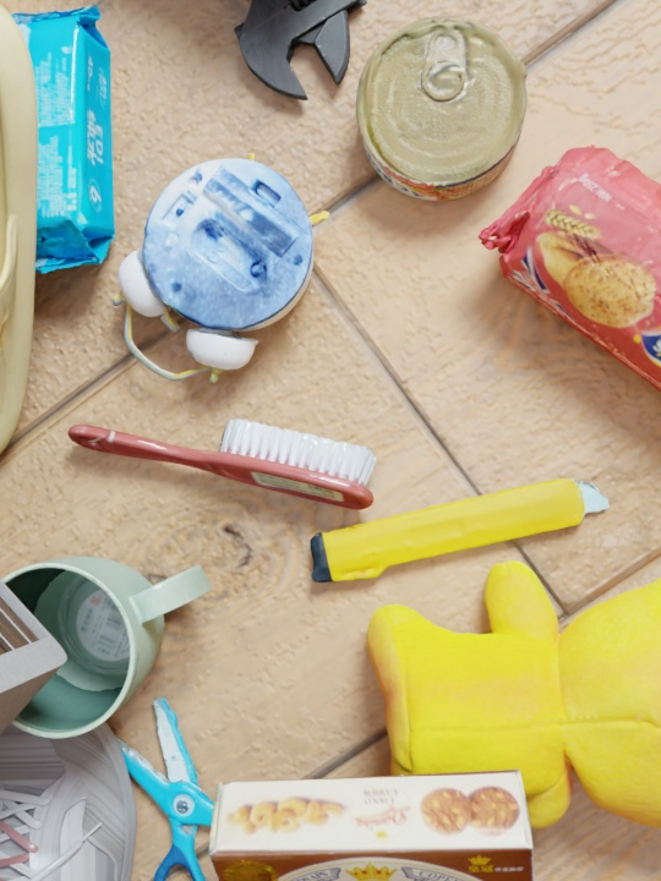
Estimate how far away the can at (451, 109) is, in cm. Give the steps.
Opposite edges: (441, 18), (441, 201)
Actual span across the line of sight ≈ 9.5 cm
Span in the image = 201 − 18 = 183 px
Focal length ≈ 1120 px
Distance = focal length × actual span ÷ span in the image = 1120 × 9.5 ÷ 183 = 58.1 cm
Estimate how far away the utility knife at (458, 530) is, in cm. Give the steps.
Opposite edges: (313, 564), (603, 494)
Actual span across the line of sight ≈ 15.8 cm
Span in the image = √((603 − 313)² + (564 − 494)²) = 298 px
Distance = focal length × actual span ÷ span in the image = 1120 × 15.8 ÷ 298 = 59.4 cm
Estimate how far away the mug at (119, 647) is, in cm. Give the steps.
Opposite edges: (4, 583), (208, 583)
Actual span across the line of sight ≈ 10.6 cm
Span in the image = 208 − 4 = 204 px
Distance = focal length × actual span ÷ span in the image = 1120 × 10.6 ÷ 204 = 58.2 cm
